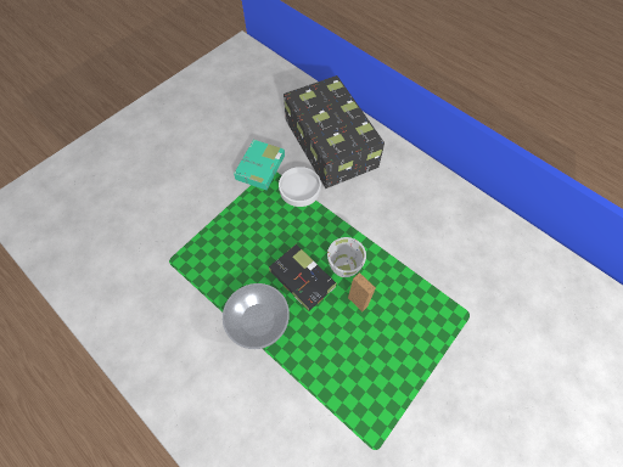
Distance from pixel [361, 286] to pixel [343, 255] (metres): 0.165
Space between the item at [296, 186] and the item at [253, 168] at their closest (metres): 0.024
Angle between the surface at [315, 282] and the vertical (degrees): 90
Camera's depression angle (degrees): 63
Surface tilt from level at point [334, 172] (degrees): 90
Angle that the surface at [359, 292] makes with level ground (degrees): 89
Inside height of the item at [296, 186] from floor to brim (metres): 0.017
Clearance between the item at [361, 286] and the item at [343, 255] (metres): 0.023
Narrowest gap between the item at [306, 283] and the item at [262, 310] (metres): 0.026
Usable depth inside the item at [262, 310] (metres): 0.038
